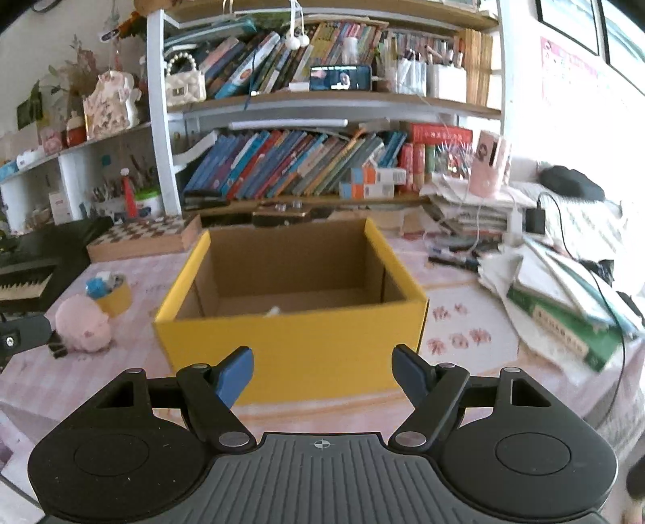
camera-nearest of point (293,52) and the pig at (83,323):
the pig at (83,323)
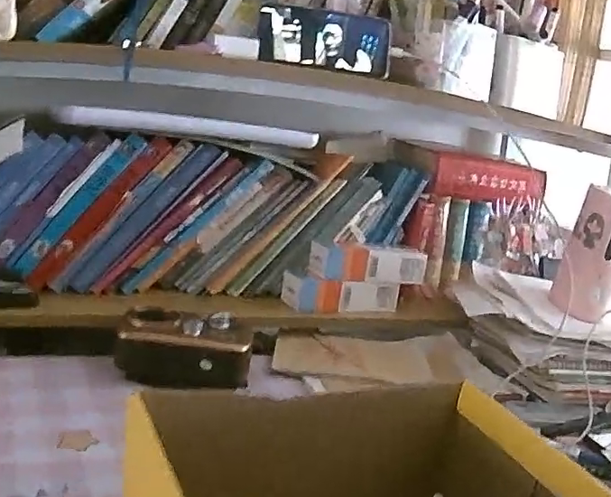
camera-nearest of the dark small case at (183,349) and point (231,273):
the dark small case at (183,349)
